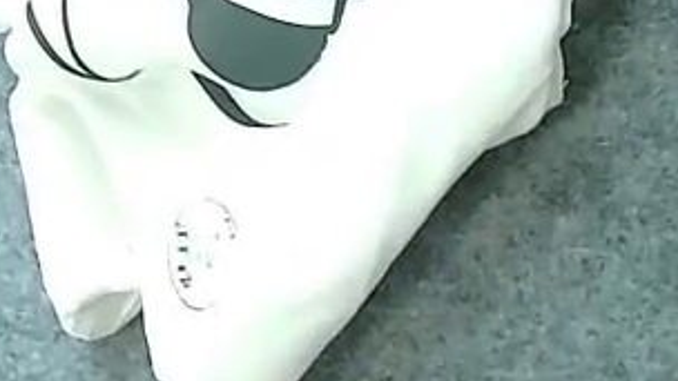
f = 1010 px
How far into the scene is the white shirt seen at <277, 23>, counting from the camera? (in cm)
22.6 cm or so.
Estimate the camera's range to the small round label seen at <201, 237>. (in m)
0.232 m.
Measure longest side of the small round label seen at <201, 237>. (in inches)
Maybe 0.9 in.
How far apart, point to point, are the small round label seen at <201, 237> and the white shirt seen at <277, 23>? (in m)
Best guess: 0.051 m.
